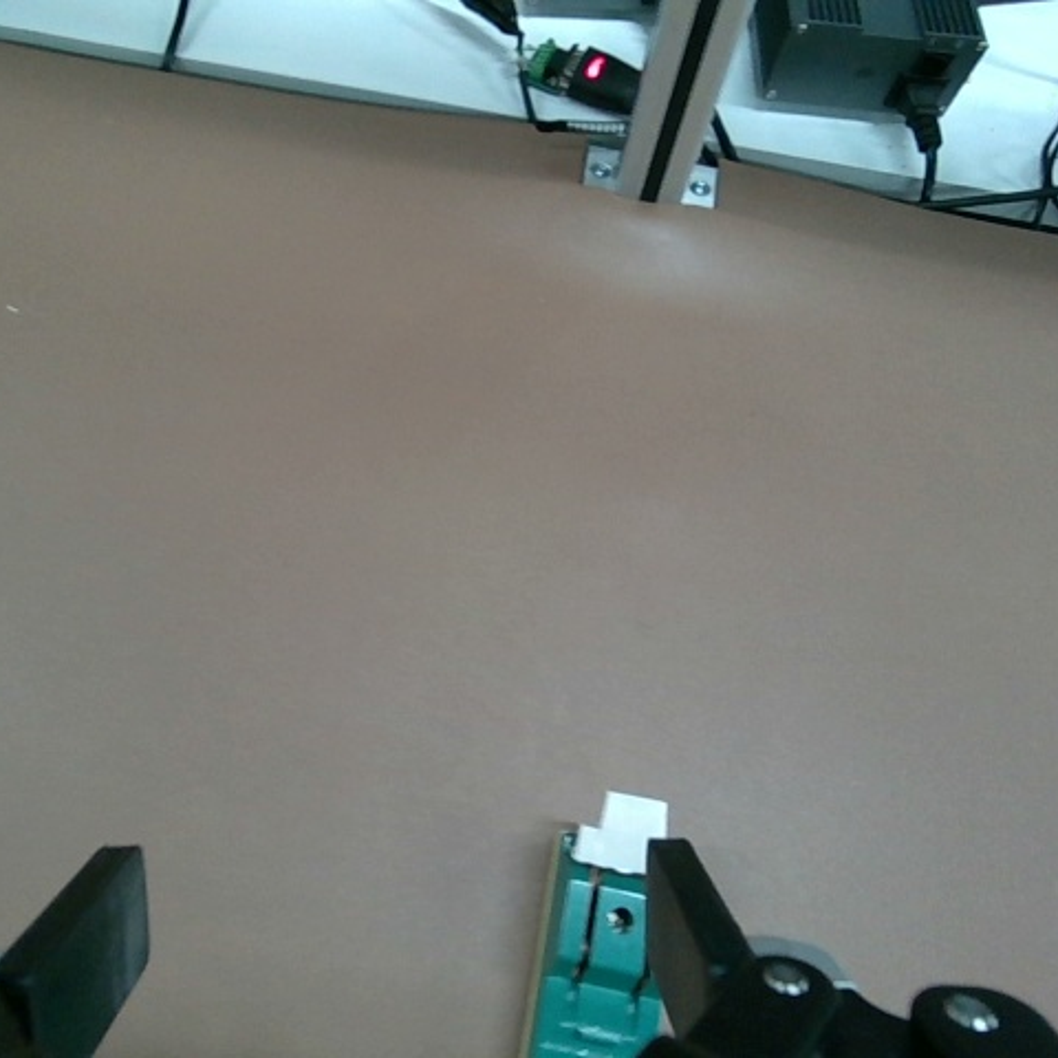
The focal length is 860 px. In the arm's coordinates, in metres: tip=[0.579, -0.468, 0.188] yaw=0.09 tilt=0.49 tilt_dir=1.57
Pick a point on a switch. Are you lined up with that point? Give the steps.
Switch: at (600, 937)
Going straight down, the gripper lands at: (409, 880)
Offset right in the image ≈ 0.066 m
Offset up in the image ≈ -0.020 m
Image right, in the arm's axes = (cos(yaw), sin(yaw)) = (cos(0.09), sin(0.09)) = (0.996, 0.090)
Image up, in the arm's axes = (-sin(yaw), cos(yaw)) = (-0.090, 0.996)
Move = offset right × image right + offset up × image up = 0.066 × (0.996, 0.090) + (-0.020) × (-0.090, 0.996) = (0.068, -0.014) m
Target = tip + move = (0.579, -0.468) + (0.068, -0.014) = (0.647, -0.482) m
Distance to move = √(0.068² + (-0.014)²) = 0.069 m
Lined up (within 0.02 m)? 0.069 ≥ 0.02, so no
